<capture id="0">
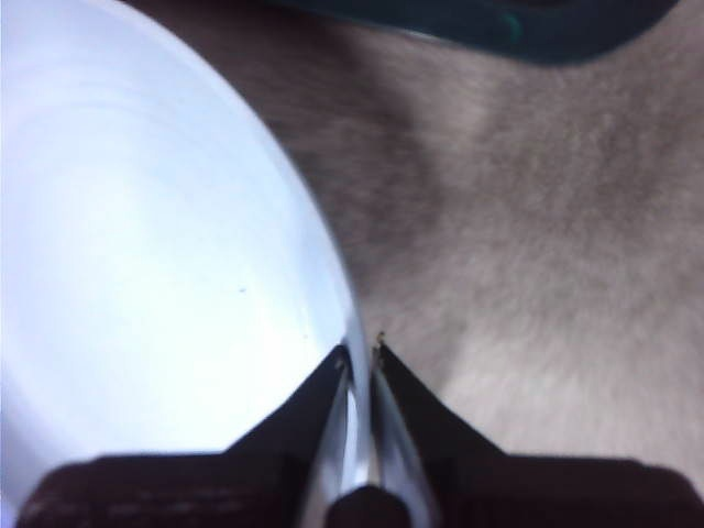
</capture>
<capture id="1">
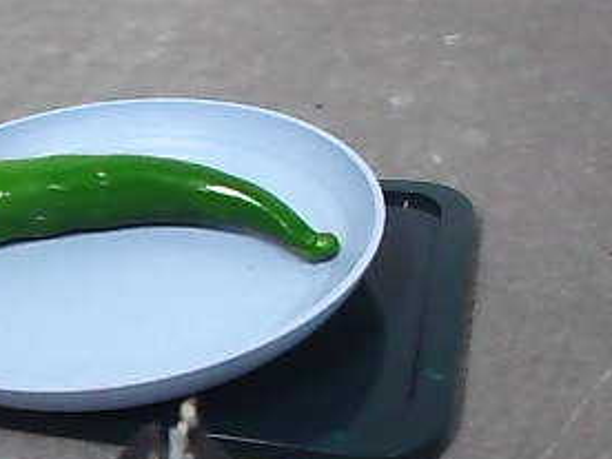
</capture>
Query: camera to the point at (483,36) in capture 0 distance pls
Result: approximately 4.4 inches
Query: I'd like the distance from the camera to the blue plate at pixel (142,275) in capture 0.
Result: approximately 6.2 inches
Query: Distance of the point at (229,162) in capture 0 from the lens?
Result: approximately 5.3 inches
